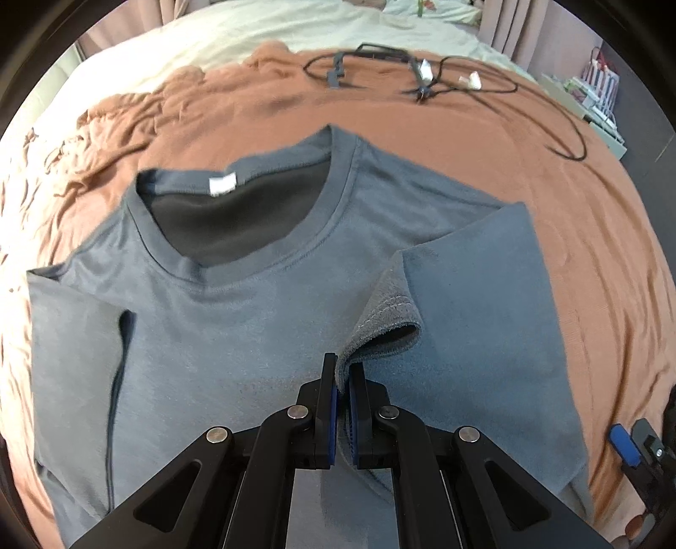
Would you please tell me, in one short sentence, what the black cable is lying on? The black cable is lying on the orange-brown bed cover.
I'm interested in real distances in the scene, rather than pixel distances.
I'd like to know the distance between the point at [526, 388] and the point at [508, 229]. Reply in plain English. Measured in 3D, the distance from the point at [526, 388] to the point at [508, 229] is 0.121 metres.
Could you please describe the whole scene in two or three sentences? A grey-blue T-shirt is spread out on a bed with an orange-brown cover, and its sleeves are folded inward. Two black gripper fingers are pinching a fold of the fabric near the middle. A black cable lies above the shirt, and pale green bedding and pinkish curtains can be seen behind it.
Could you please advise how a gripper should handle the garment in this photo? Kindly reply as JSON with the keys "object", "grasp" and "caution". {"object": "grey-blue T-shirt", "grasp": "pinch the folded fabric gently between the fingertips", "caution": "lift and move slowly so the cloth does not slip or bunch up"}
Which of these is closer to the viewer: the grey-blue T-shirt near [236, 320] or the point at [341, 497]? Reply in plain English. Depth-wise, of the grey-blue T-shirt near [236, 320] and the point at [341, 497], the nearer is the point at [341, 497].
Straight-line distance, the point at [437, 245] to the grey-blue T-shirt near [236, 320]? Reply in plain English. The segment joining the point at [437, 245] and the grey-blue T-shirt near [236, 320] has a length of 0.143 metres.
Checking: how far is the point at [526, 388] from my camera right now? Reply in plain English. Seen from the camera, the point at [526, 388] lies at a depth of 0.132 metres.
